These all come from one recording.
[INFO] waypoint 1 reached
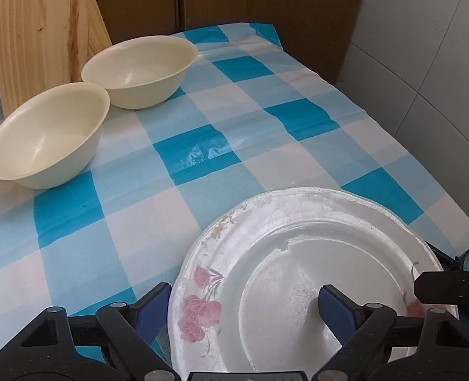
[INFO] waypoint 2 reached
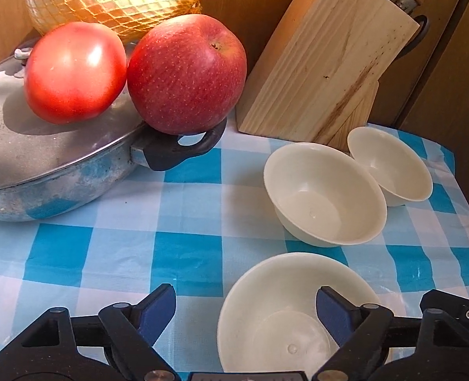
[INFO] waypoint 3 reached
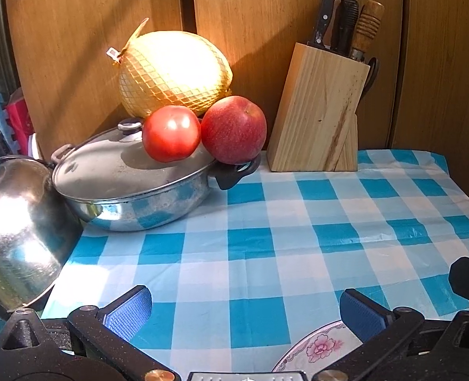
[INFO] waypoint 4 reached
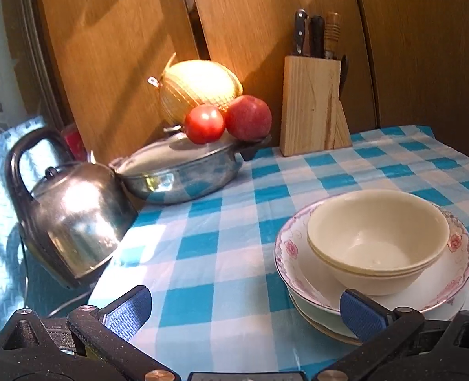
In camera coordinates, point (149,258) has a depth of 385 millimeters.
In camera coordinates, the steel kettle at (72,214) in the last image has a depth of 451 millimeters.
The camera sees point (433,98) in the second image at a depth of 372 millimeters.
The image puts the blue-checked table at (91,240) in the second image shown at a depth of 222 millimeters.
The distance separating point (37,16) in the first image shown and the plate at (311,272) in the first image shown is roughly 339 millimeters.
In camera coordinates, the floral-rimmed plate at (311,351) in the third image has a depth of 189 millimeters.
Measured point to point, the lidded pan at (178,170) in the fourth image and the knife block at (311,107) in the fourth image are 315 millimeters apart.
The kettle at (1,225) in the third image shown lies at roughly 297 millimeters from the camera.
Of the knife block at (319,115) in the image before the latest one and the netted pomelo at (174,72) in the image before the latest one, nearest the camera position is the netted pomelo.
